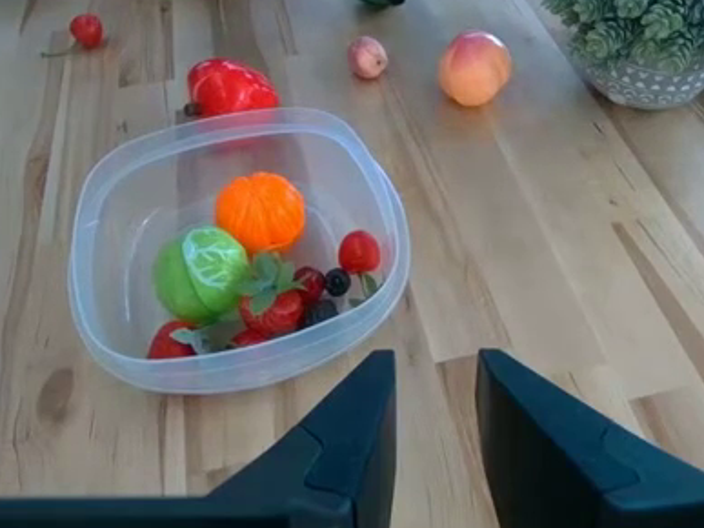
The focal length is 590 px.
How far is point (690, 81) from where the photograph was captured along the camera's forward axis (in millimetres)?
395

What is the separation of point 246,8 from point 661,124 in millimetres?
369

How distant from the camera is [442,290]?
344mm

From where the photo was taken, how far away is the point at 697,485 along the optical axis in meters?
0.058

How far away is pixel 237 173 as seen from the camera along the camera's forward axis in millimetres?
405

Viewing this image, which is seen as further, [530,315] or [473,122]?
[473,122]

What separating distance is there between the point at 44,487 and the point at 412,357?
0.620 feet

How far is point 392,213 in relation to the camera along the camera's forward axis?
325 mm

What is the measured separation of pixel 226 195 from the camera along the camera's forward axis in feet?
1.080

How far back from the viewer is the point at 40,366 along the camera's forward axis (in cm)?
32.6

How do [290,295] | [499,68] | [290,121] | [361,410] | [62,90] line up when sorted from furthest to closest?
[62,90] → [499,68] → [290,121] → [290,295] → [361,410]

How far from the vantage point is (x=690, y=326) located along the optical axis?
1.046ft

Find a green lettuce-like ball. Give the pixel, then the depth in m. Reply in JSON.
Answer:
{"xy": [202, 275], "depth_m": 0.298}

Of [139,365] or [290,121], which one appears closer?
[139,365]

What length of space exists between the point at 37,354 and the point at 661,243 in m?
0.370

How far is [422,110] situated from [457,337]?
0.199 metres

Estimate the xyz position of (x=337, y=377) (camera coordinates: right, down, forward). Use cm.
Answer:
(-0.7, 6.0, 31.2)

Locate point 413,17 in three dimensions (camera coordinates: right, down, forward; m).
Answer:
(0.056, -0.219, 0.528)
